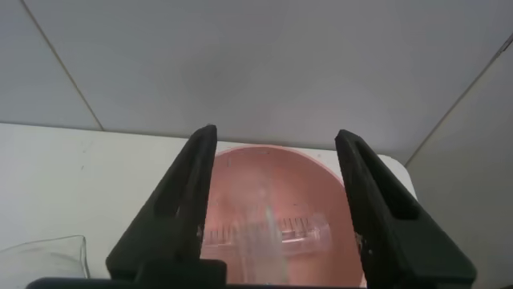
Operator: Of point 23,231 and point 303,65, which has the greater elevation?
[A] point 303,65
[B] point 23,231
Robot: A
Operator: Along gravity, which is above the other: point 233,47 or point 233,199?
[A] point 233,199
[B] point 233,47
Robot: B
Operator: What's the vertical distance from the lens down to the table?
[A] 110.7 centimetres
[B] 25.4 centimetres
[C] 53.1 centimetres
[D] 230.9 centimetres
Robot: B
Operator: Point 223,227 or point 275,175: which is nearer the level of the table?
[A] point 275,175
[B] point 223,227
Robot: B
